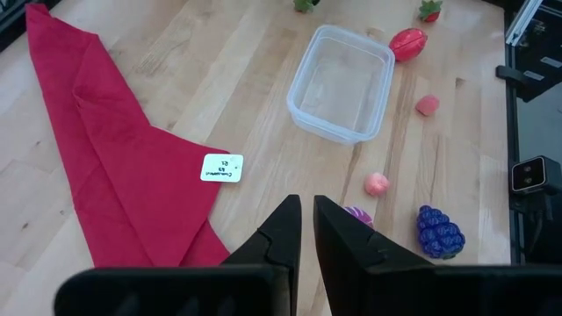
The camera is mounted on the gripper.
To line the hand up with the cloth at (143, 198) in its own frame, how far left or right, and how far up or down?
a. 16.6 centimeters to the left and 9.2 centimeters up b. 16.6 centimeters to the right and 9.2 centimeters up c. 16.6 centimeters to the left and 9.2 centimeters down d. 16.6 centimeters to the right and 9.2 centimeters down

c

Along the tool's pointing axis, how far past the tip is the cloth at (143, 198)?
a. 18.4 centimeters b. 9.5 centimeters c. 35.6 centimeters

a

